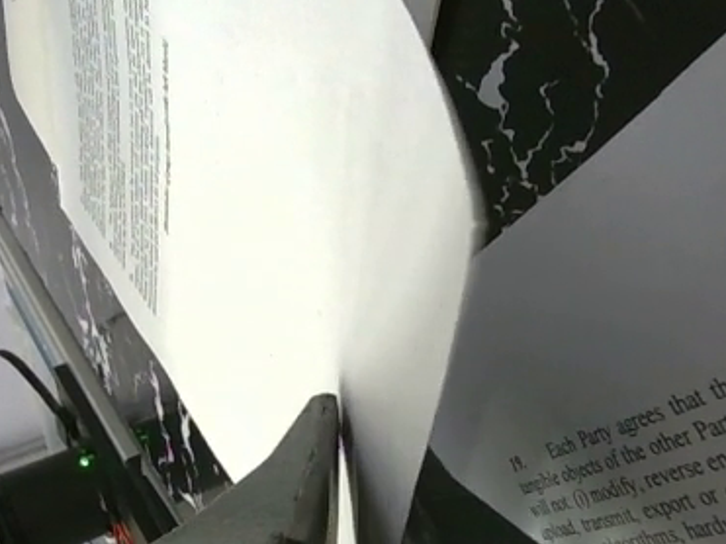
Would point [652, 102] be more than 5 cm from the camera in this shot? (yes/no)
yes
